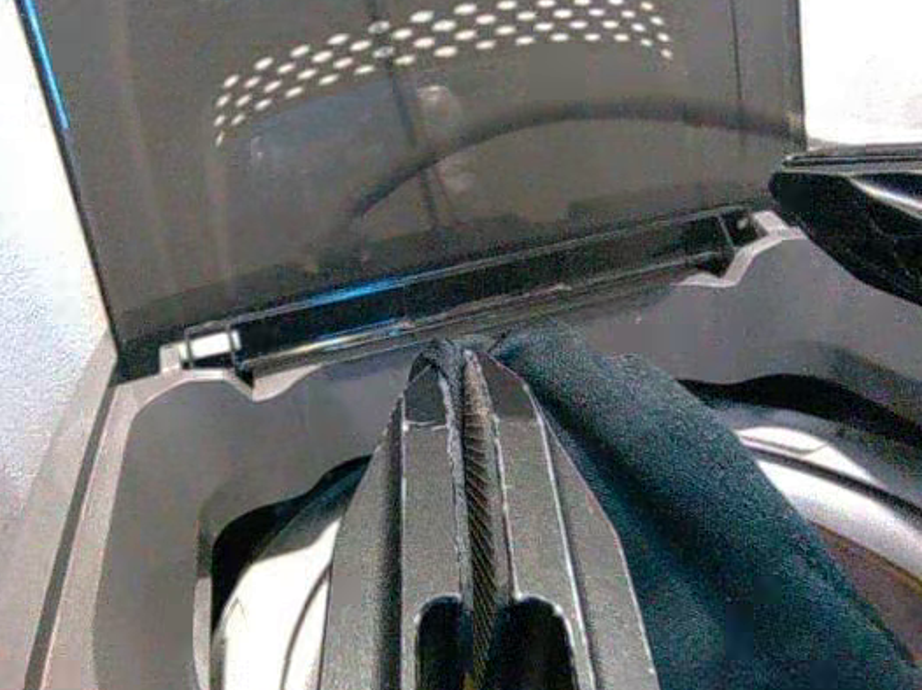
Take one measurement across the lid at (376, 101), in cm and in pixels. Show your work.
True span ≈ 43.1 cm
Endpoints: (54, 111), (799, 89)
Span in pixels = √((799 − 54)² + (111 − 89)²) = 745 px
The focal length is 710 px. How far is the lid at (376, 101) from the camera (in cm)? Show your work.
Distance = focal length × true span / span in pixels = 710 × 43.1 / 745 = 41.1 cm
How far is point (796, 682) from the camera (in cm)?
9.7
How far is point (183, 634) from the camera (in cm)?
28.9
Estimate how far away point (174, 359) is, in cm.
38.3
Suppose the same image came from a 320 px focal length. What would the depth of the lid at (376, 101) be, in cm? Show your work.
Distance = focal length × true span / span in pixels = 320 × 43.1 / 745 = 18.5 cm
